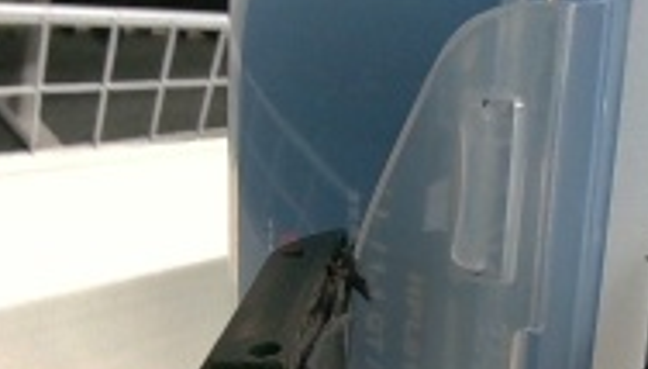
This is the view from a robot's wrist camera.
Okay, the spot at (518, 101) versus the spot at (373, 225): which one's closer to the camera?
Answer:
spot at (518, 101)
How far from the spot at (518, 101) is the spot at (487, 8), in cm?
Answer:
1.5
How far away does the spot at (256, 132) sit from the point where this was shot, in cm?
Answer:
14.9
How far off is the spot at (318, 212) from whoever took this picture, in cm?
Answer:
13.9
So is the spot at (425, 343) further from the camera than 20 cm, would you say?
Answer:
no
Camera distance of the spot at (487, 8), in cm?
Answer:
10.0
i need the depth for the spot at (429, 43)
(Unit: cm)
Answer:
11.0
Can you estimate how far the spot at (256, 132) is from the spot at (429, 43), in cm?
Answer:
4.9
